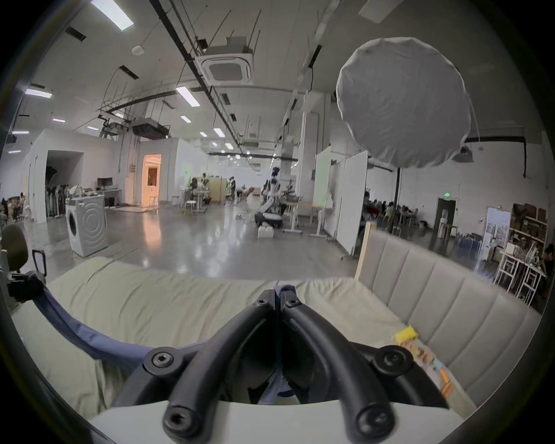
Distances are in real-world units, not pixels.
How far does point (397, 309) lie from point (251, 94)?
7865 mm

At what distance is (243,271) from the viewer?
1978 mm

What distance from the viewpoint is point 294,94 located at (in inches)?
172.95

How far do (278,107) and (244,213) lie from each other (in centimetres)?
513.3

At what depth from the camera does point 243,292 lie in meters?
0.771

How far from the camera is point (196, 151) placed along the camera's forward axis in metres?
6.792

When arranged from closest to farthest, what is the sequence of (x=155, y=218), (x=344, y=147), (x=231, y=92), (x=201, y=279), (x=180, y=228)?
(x=201, y=279), (x=180, y=228), (x=155, y=218), (x=231, y=92), (x=344, y=147)

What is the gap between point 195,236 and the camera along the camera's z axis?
305.5 centimetres

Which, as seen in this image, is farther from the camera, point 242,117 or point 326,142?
point 242,117

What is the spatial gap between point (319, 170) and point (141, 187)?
736.6 cm

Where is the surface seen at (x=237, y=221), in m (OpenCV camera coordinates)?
(-1.182, -0.025, 4.713)

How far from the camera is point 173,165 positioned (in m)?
5.828

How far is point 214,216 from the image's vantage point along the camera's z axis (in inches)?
194.88

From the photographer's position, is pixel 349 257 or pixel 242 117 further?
pixel 242 117

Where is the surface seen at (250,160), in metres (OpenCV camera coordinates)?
(-1.286, -2.910, 7.312)

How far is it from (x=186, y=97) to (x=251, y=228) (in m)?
4.046

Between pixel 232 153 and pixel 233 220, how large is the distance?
4.002 metres

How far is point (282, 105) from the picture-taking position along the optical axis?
612.7cm

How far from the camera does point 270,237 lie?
11.262ft

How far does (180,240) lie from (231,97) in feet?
21.740

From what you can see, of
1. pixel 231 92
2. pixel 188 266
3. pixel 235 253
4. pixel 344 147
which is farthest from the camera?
pixel 344 147

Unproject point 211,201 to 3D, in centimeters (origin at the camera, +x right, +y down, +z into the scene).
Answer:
(-303.7, -95.2, 709.0)

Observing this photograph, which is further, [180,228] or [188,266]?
[180,228]
